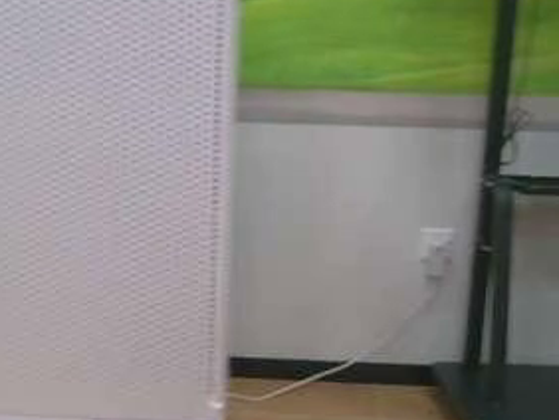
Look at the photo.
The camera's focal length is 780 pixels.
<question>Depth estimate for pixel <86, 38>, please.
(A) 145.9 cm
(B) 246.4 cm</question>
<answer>A</answer>
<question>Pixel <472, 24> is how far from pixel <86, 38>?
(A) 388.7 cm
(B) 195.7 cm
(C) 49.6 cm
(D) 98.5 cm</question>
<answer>D</answer>
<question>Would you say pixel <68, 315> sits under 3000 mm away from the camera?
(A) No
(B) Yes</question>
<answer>B</answer>
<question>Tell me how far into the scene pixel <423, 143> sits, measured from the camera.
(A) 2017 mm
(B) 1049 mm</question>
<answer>A</answer>
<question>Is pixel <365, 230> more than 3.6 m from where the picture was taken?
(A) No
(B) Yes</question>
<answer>A</answer>
